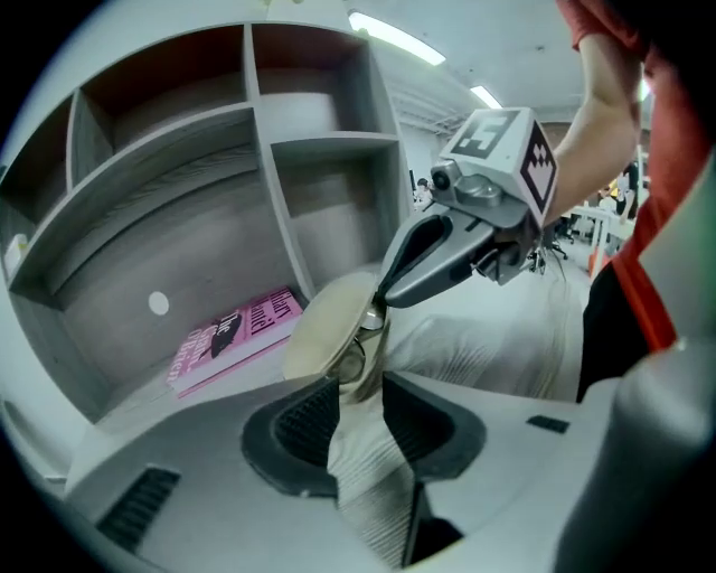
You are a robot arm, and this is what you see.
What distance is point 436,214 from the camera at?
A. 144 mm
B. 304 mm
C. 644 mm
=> A.
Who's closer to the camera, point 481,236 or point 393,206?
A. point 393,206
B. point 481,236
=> B.
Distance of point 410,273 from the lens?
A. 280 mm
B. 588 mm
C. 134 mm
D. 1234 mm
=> C.
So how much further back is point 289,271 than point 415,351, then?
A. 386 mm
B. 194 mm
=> B.
